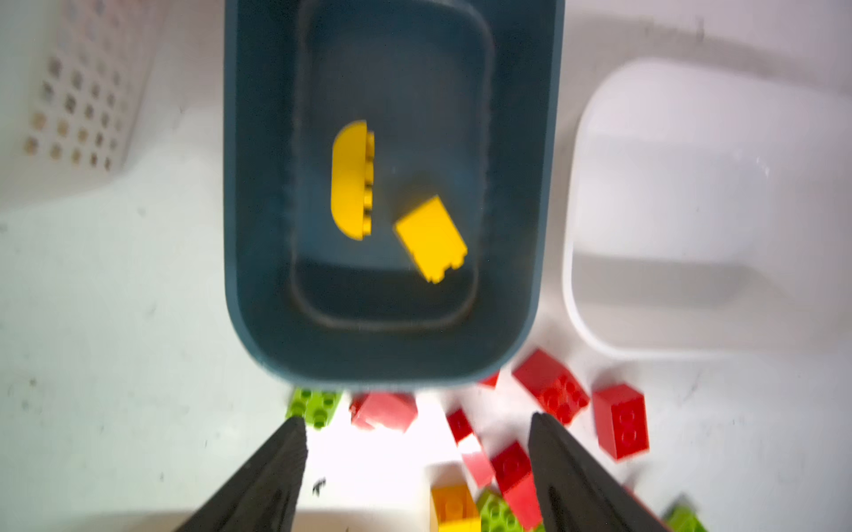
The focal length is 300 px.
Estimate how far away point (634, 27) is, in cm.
23.2
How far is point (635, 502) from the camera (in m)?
0.062
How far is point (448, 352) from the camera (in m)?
0.190
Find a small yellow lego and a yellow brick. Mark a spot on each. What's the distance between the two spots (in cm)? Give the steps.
Small yellow lego: pixel (427, 231), depth ≈ 18.7 cm
Yellow brick: pixel (454, 510), depth ≈ 22.3 cm
Offset across the image ≈ 19.4 cm
Depth offset = 22.3 - 18.7 = 3.6 cm
Distance = sqrt(offset across the image^2 + depth offset^2) = sqrt(19.4^2 + 3.6^2) = 19.7 cm
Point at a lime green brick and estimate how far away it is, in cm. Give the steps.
Position in the image: (312, 405)
Opposite edges: (292, 398), (334, 412)
Span in the image = sqrt((334 - 292)^2 + (412 - 398)^2) = 44 px
True span ≈ 3.1 cm
Depth = focal length * true span / span in the image = 300 * 3.1 / 44 = 21.1 cm
